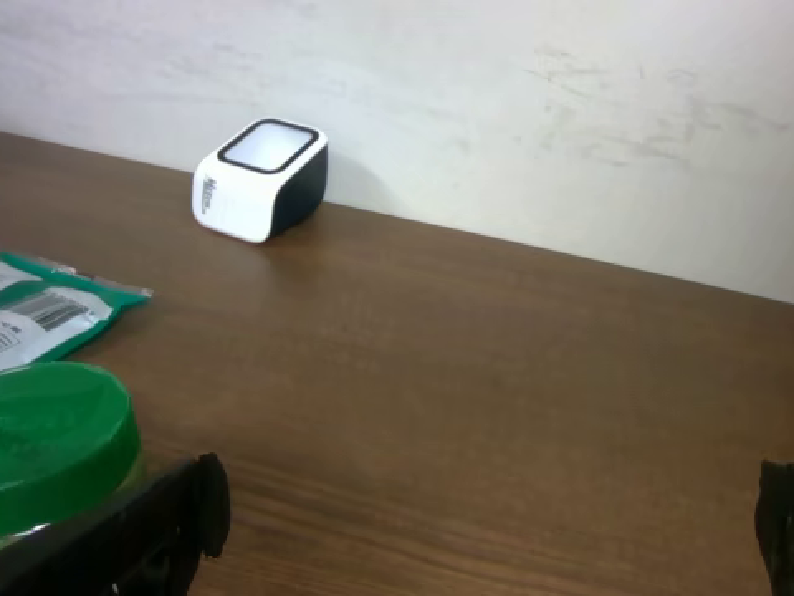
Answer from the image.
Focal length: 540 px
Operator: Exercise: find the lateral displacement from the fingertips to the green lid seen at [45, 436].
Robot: I'd say 156mm left.
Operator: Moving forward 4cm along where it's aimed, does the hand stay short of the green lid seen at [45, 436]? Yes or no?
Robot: yes
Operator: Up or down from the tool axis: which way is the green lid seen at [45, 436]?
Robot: Move down.
